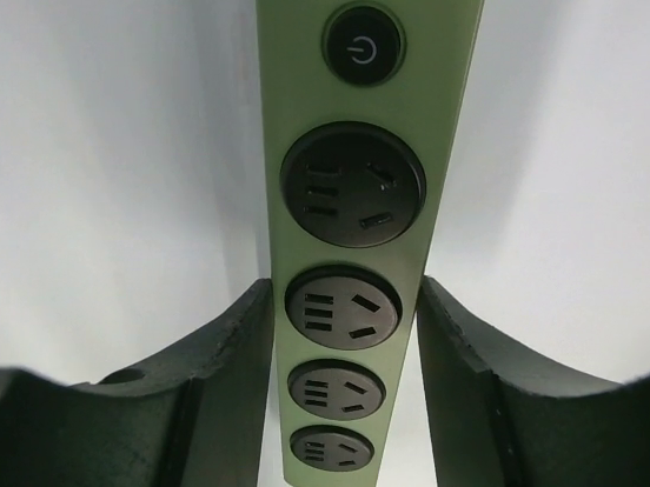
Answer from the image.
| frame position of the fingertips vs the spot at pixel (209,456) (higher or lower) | higher |
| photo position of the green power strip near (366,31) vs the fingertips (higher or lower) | higher |
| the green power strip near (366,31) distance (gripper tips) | 8.1 cm |
